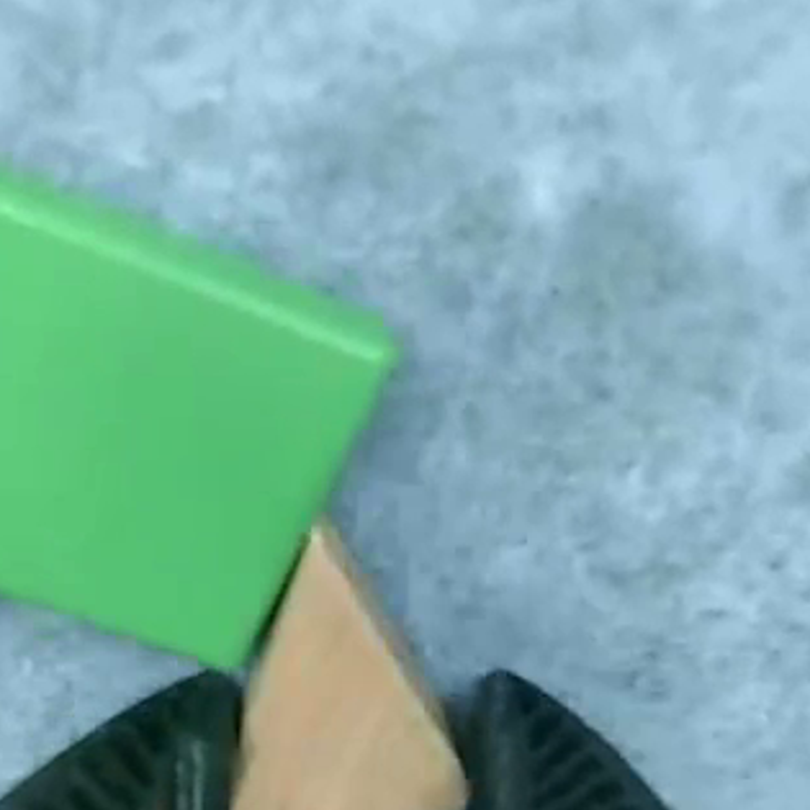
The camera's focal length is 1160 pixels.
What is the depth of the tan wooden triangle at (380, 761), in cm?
11.0
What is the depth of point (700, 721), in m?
0.120
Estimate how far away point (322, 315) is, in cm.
9.2
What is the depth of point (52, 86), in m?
0.093
